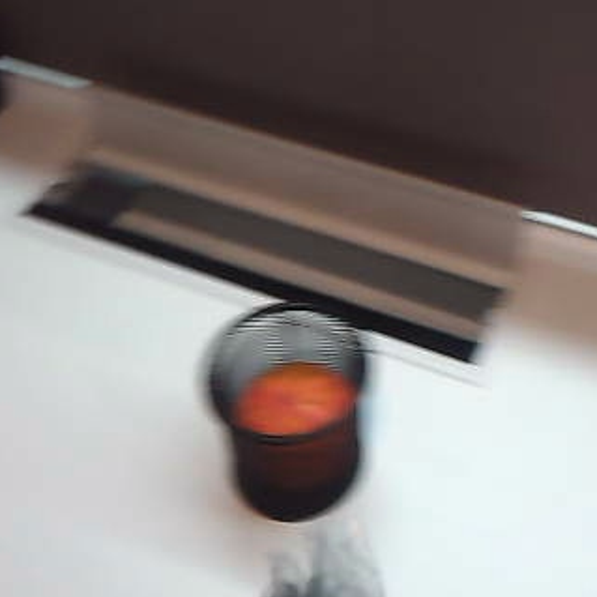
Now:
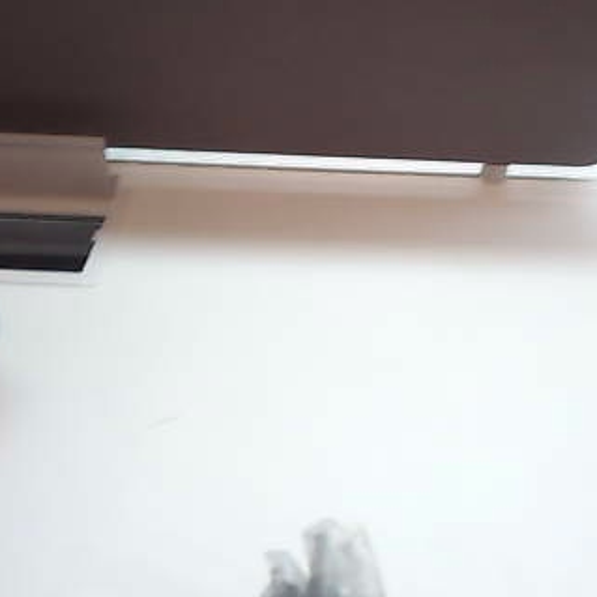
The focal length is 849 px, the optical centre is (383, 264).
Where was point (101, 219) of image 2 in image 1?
[503, 293]
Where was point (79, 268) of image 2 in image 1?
[471, 357]
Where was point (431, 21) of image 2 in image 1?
out of view
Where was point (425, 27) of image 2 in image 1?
out of view
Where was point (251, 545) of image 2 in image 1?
out of view
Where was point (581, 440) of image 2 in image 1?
out of view
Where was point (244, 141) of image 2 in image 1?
out of view
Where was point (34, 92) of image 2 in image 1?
[466, 139]
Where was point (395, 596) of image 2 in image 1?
out of view
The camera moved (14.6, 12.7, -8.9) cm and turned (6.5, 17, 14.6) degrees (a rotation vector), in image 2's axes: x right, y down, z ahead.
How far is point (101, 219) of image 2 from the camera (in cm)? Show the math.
Same point in image 1: (503, 293)
Lens distortion: small
Corrected for the turn = (503, 293) rotated by (-6.5, -17, -14.6) degrees = (268, 391)
Shift in y = 391 - 219 = 172 px
Pixels from centre = 391 - 264 = 127 px
Depth = (focal length * move down - pixels from centre * move ahead) / shift = (849 * 12.7 - 127 * (-8.9)) / 172 = (10782.3 - (-1130.3)) / 172 = 11912.6 / 172 = 69.3 cm
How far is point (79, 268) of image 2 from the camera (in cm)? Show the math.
Same point in image 1: (471, 357)
Lens distortion: small
Corrected for the turn = (471, 357) rotated by (-6.5, -17, -14.6) degrees = (253, 464)
Shift in y = 464 - 268 = 196 px
Pixels from centre = 464 - 264 = 200 px
Depth = (focal length * move down - pixels from centre * move ahead) / shift = (849 * 12.7 - 200 * (-8.9)) / 196 = (10782.3 - (-1780)) / 196 = 12562.3 / 196 = 64.1 cm
